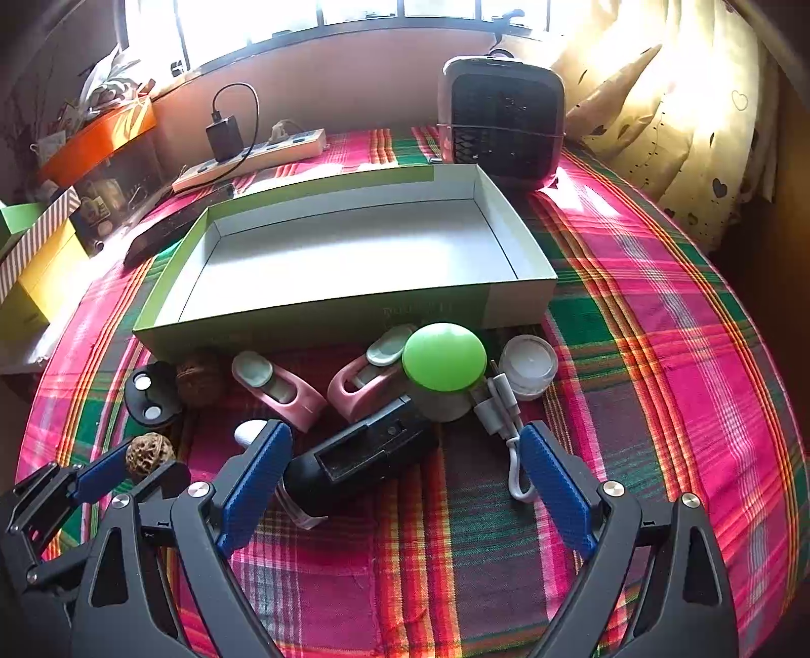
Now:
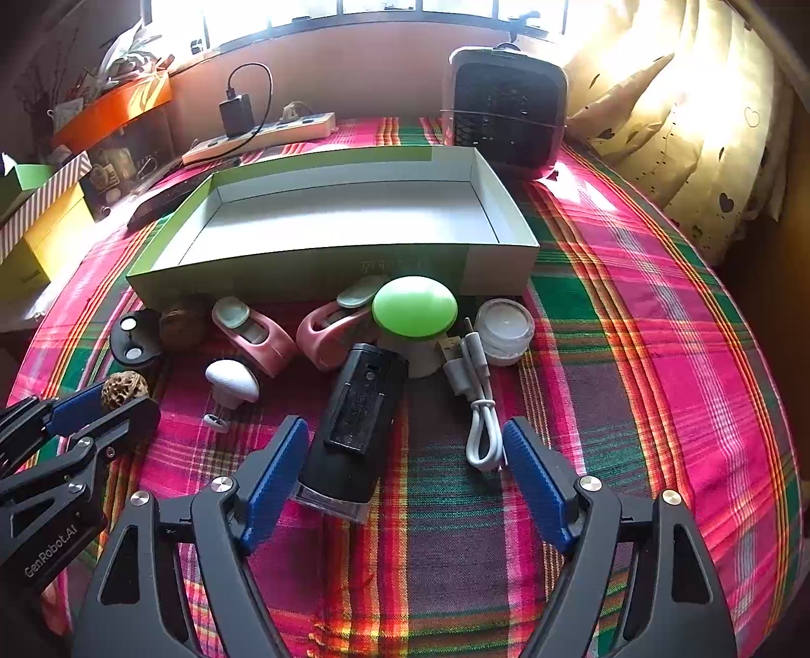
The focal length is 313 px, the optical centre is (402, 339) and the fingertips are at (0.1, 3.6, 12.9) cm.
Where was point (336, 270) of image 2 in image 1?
[357, 317]
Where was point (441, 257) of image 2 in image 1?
[462, 298]
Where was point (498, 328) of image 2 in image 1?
[524, 367]
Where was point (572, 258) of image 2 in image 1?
[583, 276]
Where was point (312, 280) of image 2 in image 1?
[332, 327]
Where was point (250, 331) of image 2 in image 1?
[276, 388]
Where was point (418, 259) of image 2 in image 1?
[440, 302]
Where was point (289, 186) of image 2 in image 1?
[289, 215]
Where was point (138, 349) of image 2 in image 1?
[157, 407]
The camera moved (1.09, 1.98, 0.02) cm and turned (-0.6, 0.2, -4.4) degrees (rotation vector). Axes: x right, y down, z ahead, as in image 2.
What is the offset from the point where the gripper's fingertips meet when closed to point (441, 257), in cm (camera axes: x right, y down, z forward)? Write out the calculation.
In image 1: (462, 298)
Lens distortion: small
With the camera's turn undone = (462, 298) rotated by (0.6, -0.2, 4.4) degrees = (464, 299)
Parallax in y = 299 - 257 = 42 px
Pixels from centre = 299 - 339 = -40 px
Depth = (focal length * move down - pixels from centre * move ahead) / parallax = (313 * 1.98 - (-40) * 0.02) / 42 = (619.74 - (-0.8)) / 42 = 620.54 / 42 = 14.8 cm
Right of the camera = (x - centre x) * depth / focal length = (441 - 402) * 14.8 / 313 = 1.8 cm
Down from the camera = (y - centre y) * depth / focal length = (257 - 339) * 14.8 / 313 = -3.9 cm
Offset = (right, down, depth) - fingertips = (1.8, -3.9, 14.8) - (0.1, 3.6, 12.9) = (1.7, -7.5, 1.9) cm
Between the fingers? no
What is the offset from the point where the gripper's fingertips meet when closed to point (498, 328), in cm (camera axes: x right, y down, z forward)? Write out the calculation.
In image 1: (524, 367)
Lens distortion: small
With the camera's turn undone = (524, 367) rotated by (0.6, -0.2, 4.4) degrees = (520, 373)
Parallax in y = 373 - 328 = 45 px
Pixels from centre = 373 - 339 = 34 px
Depth = (focal length * move down - pixels from centre * move ahead) / parallax = (313 * 1.98 - 34 * 0.02) / 45 = (619.74 - 0.68) / 45 = 619.06 / 45 = 13.8 cm
Right of the camera: about 4.4 cm
Down from the camera: about -0.5 cm
Offset = (right, down, depth) - fingertips = (4.4, -0.5, 13.8) - (0.1, 3.6, 12.9) = (4.3, -4.1, 0.9) cm
Between the fingers? no
